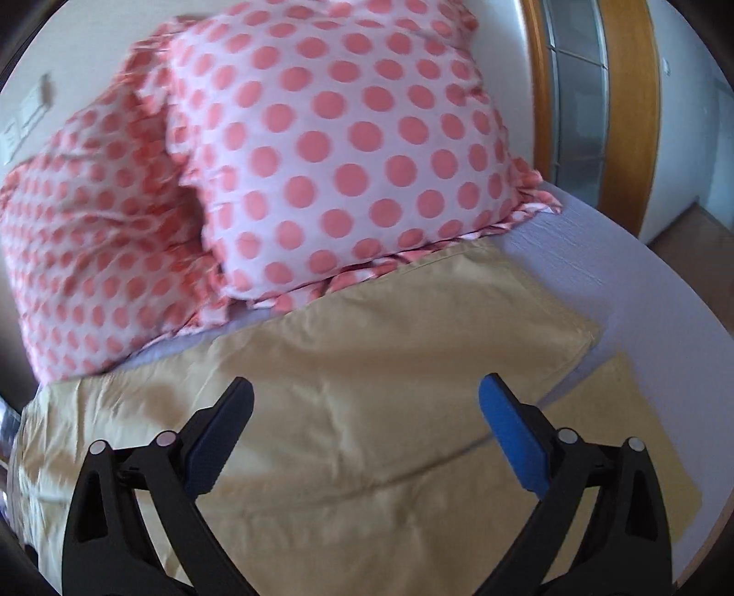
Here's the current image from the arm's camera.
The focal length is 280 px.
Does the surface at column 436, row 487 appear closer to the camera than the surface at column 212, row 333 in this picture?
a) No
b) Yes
b

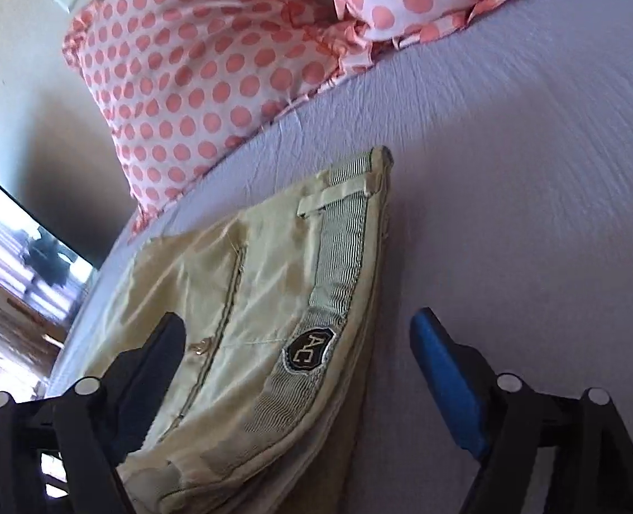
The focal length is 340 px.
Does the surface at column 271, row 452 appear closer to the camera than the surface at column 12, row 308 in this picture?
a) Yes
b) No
a

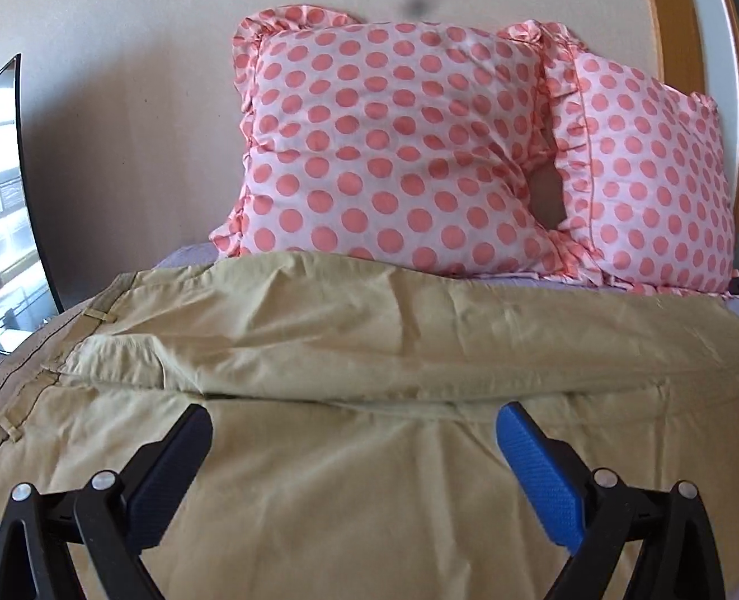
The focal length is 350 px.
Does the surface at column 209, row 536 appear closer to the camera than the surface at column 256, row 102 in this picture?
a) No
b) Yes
b

